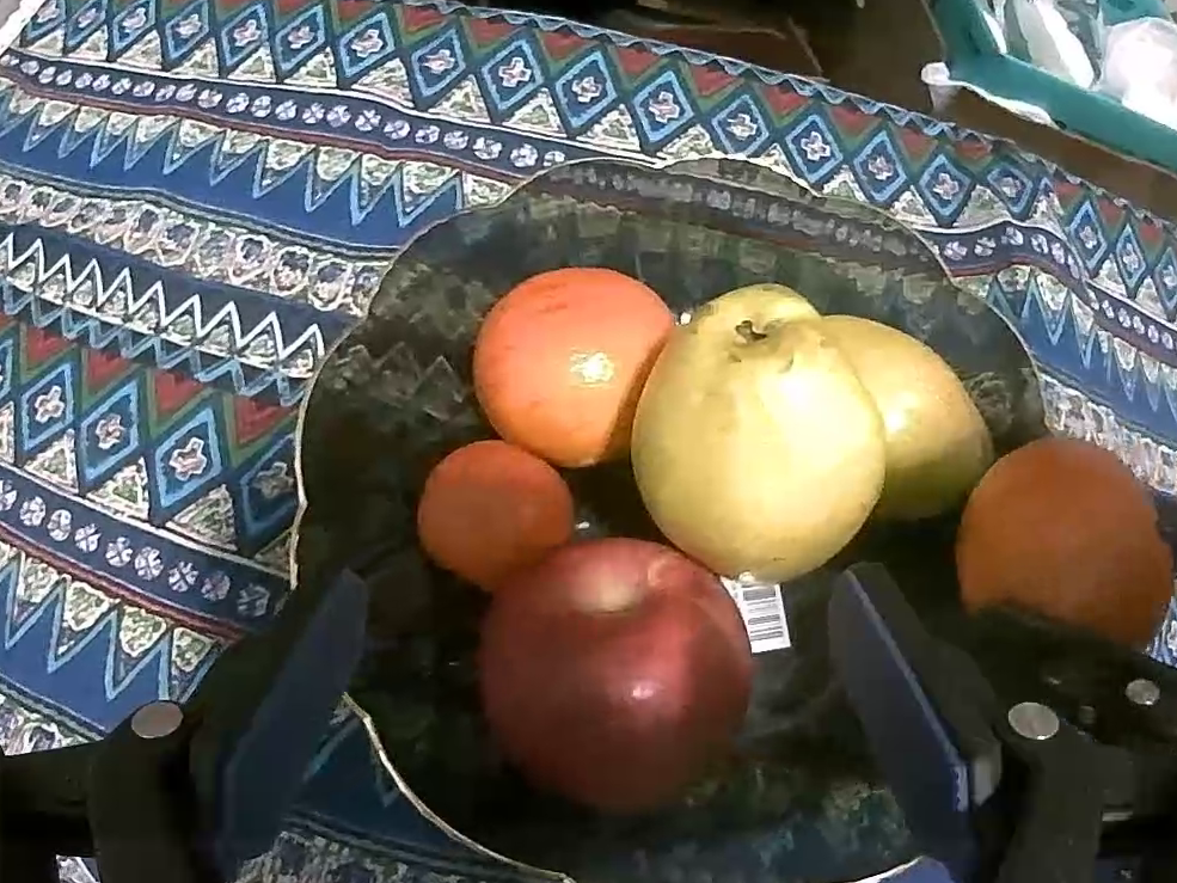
Give your best guess for how wide the pear located at (760, 428) is.
A: 43 millimeters
B: 61 millimeters
B
How far away from the viewer does the dark bowl located at (800, 811) sit?
A: 192 millimeters
B: 47 millimeters
C: 95 millimeters
D: 23 millimeters
A
Can you tell me whether the pear located at (760, 428) or the small orange fruit located at (494, 509) is closer to the camera?
A: the pear
B: the small orange fruit
A
